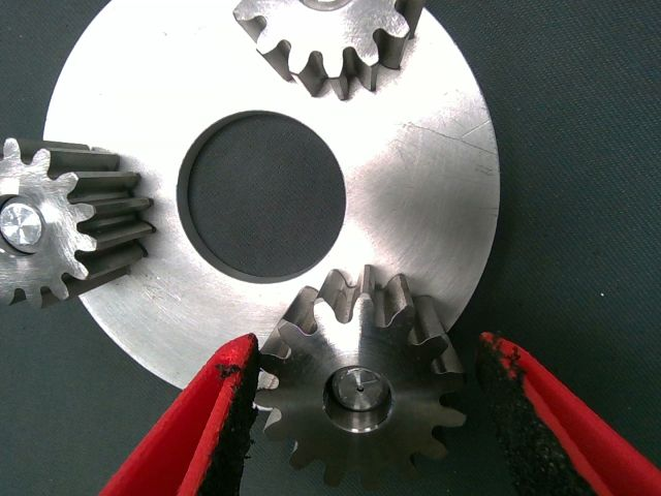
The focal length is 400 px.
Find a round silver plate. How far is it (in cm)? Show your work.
Location: (159, 69)
Edge pixels: (142, 195), (488, 117)
Apparent size = √((488 - 142)² + (195 - 117)²) = 355 px
Actual size ≈ 10.3 cm
Distance from the camera = focal length × actual size / apparent size = 400 × 10.3 / 355 = 11.6 cm
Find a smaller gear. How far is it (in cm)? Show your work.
Location: (72, 226)
Edge pixels: (76, 145), (76, 295)
Apparent size = 295 - 145 = 150 px
Actual size ≈ 3.8 cm
Distance from the camera = focal length × actual size / apparent size = 400 × 3.8 / 150 = 10.1 cm
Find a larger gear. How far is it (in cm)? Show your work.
Location: (362, 362)
Edge pixels: (268, 421), (448, 339)
Apparent size = √((448 - 268)² + (421 - 339)²) = 198 px
Actual size ≈ 4.6 cm
Distance from the camera = focal length × actual size / apparent size = 400 × 4.6 / 198 = 9.3 cm
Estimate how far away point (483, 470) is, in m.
0.133
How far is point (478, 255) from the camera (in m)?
0.116
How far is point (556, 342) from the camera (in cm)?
12.4
